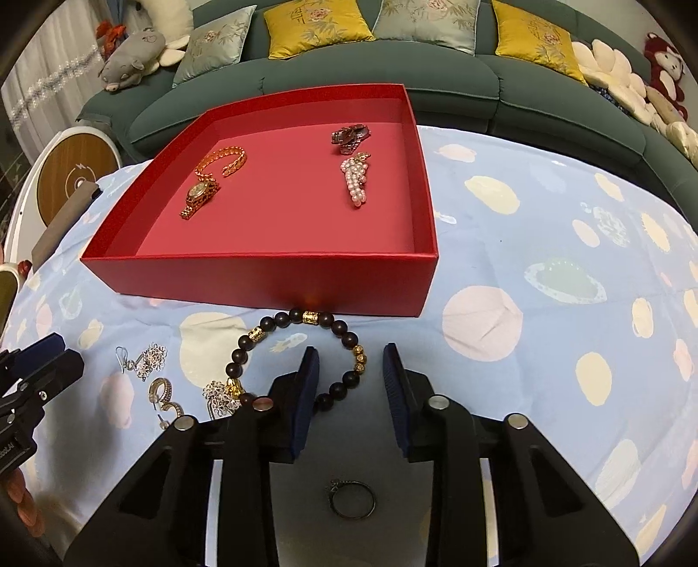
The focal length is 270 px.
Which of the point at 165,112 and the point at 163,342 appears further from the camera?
the point at 165,112

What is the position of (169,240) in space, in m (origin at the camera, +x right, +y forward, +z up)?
(-0.154, 0.191, 0.036)

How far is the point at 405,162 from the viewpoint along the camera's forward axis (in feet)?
0.699

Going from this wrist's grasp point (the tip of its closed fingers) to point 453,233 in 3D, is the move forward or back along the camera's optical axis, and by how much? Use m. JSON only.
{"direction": "forward", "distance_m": 0.035}

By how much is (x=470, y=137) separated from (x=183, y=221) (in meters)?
0.295

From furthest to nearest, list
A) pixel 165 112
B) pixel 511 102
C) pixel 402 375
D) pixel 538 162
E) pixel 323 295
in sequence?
1. pixel 165 112
2. pixel 511 102
3. pixel 538 162
4. pixel 323 295
5. pixel 402 375

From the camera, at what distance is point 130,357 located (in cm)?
13.6

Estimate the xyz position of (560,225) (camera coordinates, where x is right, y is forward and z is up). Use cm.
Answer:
(16.8, 16.2, 4.6)

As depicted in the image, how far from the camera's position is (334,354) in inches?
5.10

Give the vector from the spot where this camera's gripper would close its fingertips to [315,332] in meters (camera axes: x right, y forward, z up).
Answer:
(-0.018, 0.007, 0.011)

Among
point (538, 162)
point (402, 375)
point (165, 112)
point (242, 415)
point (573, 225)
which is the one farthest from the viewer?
point (165, 112)

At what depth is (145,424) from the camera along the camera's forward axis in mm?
110

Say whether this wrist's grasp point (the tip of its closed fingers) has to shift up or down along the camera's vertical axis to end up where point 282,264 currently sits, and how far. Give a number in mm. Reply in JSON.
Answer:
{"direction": "up", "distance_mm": 44}

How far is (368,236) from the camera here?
0.553ft

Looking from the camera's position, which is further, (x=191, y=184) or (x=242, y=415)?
(x=191, y=184)

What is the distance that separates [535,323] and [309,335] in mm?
127

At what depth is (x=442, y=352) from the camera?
124 mm

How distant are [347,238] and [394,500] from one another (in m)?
0.149

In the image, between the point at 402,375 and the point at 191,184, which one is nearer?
the point at 402,375

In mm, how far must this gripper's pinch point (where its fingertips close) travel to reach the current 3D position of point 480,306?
75

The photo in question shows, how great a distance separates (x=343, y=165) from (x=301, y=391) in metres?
0.186

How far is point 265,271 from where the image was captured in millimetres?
113

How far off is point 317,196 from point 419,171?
3.43 inches

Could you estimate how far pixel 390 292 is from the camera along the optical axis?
116 mm

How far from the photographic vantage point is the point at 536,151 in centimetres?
21.9

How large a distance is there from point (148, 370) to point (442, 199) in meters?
0.235

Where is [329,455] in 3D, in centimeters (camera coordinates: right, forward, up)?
(-0.9, 10.2, -7.8)
